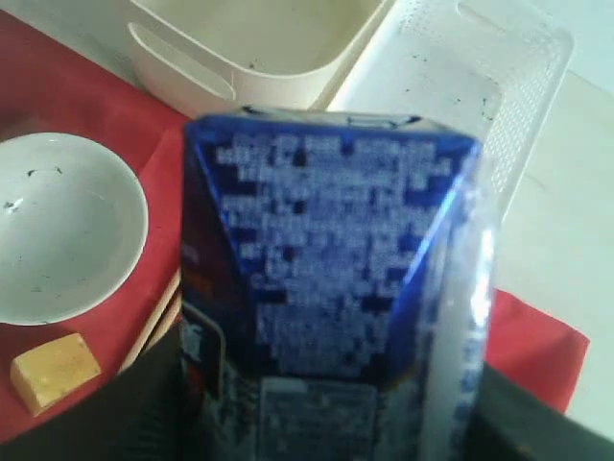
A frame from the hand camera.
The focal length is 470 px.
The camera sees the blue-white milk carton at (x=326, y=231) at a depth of 6.5 centimeters.
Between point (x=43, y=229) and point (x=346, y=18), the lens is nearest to point (x=43, y=229).
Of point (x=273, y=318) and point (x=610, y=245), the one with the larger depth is point (x=610, y=245).
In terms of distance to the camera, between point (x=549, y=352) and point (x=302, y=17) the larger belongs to point (x=302, y=17).
